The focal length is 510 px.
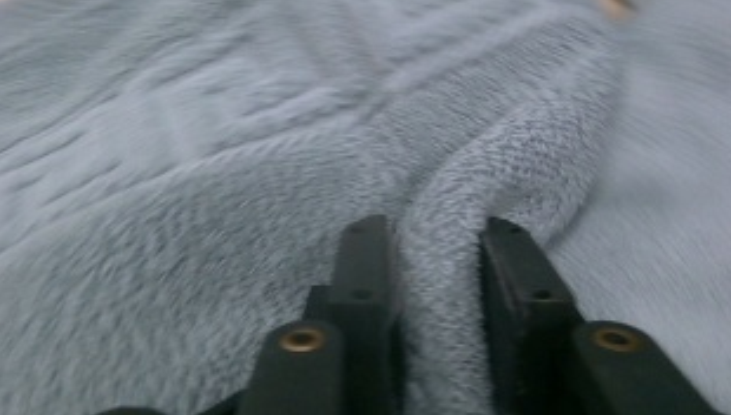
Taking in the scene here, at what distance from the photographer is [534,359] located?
0.075 meters

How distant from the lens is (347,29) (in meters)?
0.171

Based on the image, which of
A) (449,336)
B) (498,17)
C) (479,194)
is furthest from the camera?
(498,17)

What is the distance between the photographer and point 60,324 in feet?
0.325

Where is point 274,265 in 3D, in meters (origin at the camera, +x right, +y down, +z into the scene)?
(-0.020, 0.013, 0.113)

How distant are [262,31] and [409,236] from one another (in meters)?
0.104

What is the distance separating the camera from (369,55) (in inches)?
6.44

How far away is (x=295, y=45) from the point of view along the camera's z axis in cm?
16.9

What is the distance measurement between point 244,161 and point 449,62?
0.237 ft

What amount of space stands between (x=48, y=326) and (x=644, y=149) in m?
0.165

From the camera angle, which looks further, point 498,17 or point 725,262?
point 498,17

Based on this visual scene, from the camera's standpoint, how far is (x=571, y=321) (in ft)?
0.243

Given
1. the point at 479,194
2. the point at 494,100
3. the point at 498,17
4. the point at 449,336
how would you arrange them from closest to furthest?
the point at 449,336, the point at 479,194, the point at 494,100, the point at 498,17

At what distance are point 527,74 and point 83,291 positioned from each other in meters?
0.131

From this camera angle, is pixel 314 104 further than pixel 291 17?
No

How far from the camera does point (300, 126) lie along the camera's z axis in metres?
0.142

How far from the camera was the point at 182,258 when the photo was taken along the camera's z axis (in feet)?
0.356

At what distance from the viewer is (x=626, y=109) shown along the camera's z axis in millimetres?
167

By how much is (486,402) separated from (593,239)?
0.070m

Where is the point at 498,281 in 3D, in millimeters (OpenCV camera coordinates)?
(22, 12, 84)

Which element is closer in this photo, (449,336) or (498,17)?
(449,336)

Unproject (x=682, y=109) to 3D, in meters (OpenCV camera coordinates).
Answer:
(0.106, -0.033, 0.168)

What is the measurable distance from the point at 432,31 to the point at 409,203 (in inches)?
2.91
